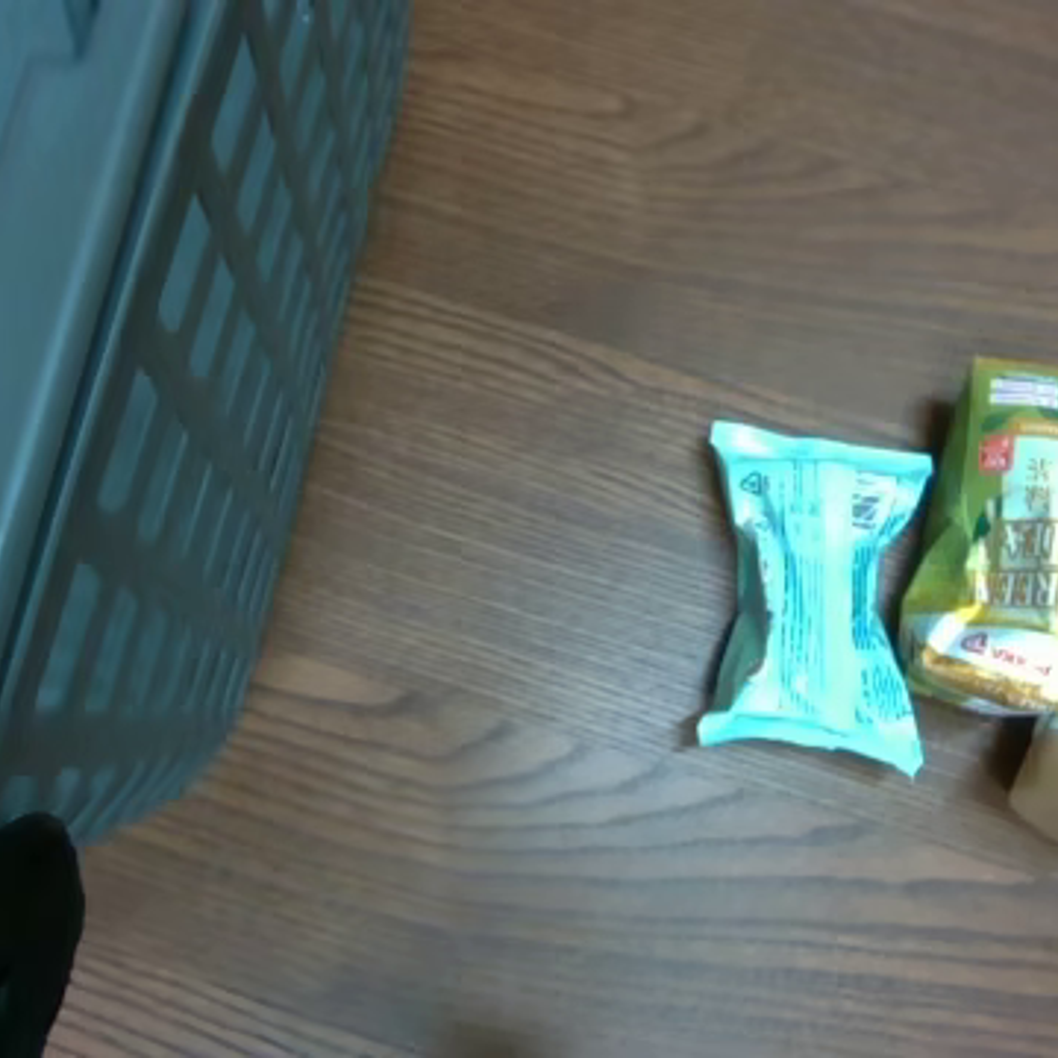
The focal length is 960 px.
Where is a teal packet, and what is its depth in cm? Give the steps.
Location: (821, 495)
Opposite edges: (809, 745), (824, 443)
Apparent span = sqrt((824 - 809)^2 + (745 - 443)^2) = 302 px
Real span ≈ 11.8 cm
Distance from the camera = focal length * real span / apparent span = 960 * 11.8 / 302 = 37.5 cm
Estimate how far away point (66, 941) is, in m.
0.093
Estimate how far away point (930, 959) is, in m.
0.357
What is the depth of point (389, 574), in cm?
38.3
